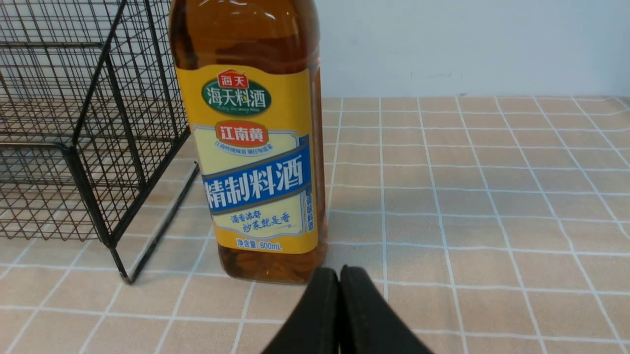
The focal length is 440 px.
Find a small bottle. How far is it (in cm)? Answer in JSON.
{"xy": [243, 41], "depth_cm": 22.6}
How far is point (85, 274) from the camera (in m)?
0.34
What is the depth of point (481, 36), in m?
0.55
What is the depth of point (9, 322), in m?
0.31
